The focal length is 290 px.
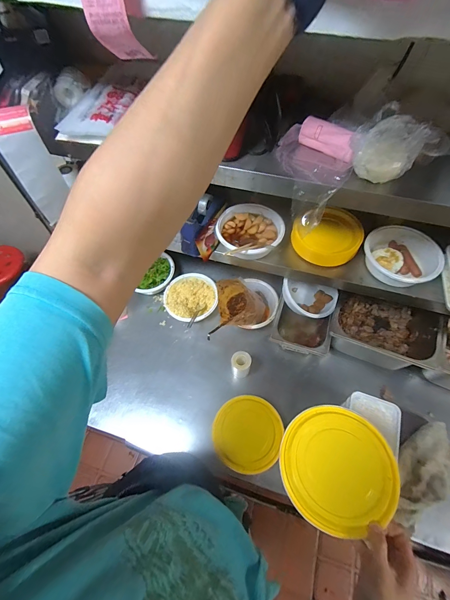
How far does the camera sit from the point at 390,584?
1.152 feet

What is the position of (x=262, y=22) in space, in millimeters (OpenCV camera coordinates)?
(23, -171, 177)

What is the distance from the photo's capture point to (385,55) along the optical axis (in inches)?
21.78

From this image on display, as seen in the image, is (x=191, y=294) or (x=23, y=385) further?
(x=191, y=294)

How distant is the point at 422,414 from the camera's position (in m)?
0.778

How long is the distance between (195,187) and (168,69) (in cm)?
7.3

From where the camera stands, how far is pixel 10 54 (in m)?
0.687

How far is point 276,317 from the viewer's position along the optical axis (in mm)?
824

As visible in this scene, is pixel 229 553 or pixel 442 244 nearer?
pixel 229 553

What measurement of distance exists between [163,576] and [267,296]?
741 mm

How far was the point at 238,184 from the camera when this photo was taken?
56.5cm

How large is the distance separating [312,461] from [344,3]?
1.930 ft

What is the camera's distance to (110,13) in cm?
36.4

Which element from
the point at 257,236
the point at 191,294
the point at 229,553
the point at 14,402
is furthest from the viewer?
the point at 191,294

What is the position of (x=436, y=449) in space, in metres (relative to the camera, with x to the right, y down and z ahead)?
(0.495, 0.349, 0.668)

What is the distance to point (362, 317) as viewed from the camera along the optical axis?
0.897 metres

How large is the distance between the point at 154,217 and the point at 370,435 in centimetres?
45.6

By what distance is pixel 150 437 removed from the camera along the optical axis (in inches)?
29.89

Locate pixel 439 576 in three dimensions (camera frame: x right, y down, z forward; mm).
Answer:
(890, 1149, 1189)

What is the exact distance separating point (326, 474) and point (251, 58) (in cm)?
49.9

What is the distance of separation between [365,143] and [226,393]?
68.7 cm

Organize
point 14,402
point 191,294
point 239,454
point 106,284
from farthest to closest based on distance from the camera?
point 191,294
point 239,454
point 106,284
point 14,402
